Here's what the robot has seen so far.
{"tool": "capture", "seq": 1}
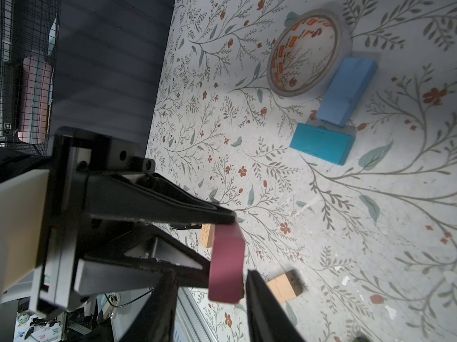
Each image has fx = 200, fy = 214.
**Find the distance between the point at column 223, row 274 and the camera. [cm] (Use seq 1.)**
8.9 centimetres

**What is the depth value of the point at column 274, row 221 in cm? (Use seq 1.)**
27.8 centimetres

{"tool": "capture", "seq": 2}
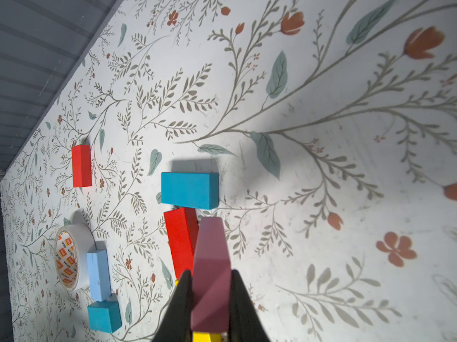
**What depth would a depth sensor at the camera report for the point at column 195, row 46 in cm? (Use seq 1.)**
47.2 centimetres

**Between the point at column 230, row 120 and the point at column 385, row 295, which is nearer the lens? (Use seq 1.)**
the point at column 385, row 295

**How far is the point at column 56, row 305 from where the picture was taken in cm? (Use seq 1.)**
9.2 centimetres

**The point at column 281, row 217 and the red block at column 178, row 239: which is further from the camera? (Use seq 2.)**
the red block at column 178, row 239

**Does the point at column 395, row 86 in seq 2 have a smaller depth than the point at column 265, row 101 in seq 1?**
yep

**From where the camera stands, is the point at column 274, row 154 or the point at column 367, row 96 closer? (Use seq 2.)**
the point at column 367, row 96

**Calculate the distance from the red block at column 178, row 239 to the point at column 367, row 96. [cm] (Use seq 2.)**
17.6 centimetres

